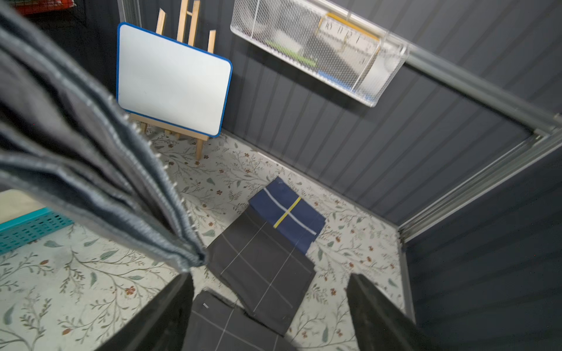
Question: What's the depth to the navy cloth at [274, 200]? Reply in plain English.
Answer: Maybe 0.608 meters.

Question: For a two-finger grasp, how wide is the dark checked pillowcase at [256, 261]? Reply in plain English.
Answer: I'd estimate 0.235 meters.

